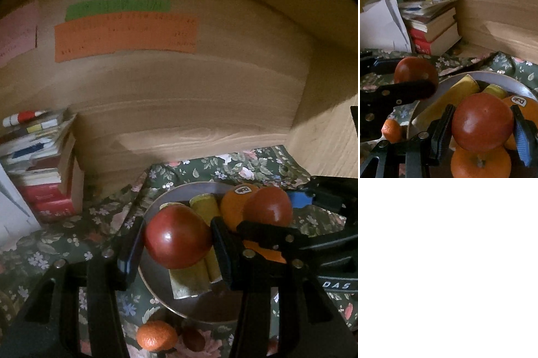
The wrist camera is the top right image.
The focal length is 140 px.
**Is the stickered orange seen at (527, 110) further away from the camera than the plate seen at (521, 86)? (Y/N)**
N

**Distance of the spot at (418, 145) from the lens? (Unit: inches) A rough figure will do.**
I'd say 3 inches.

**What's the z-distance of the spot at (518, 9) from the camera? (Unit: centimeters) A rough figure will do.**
It's 20 centimeters away.

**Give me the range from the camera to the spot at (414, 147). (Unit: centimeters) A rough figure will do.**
The camera is 7 centimeters from the spot at (414, 147).

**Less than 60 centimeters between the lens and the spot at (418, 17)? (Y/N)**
Y

